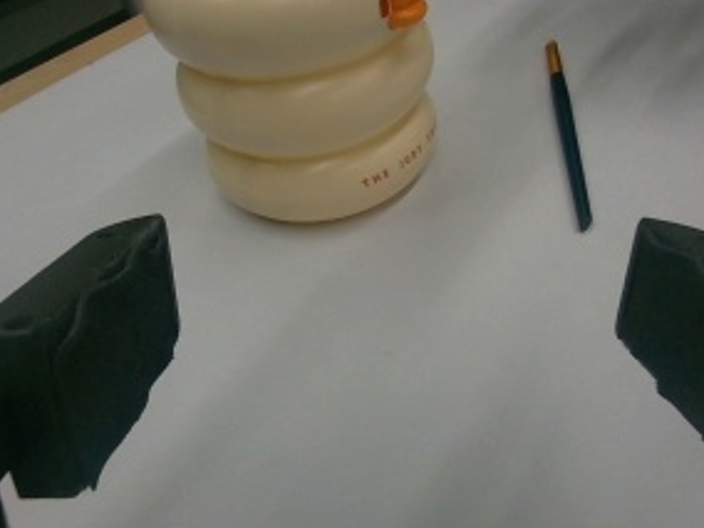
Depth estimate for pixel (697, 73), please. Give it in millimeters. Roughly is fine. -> 268
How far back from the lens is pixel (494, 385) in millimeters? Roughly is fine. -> 164
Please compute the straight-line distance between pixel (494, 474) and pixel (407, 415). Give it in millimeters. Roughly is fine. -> 30
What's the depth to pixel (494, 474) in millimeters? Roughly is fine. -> 146
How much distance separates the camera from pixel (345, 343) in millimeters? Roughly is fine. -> 184
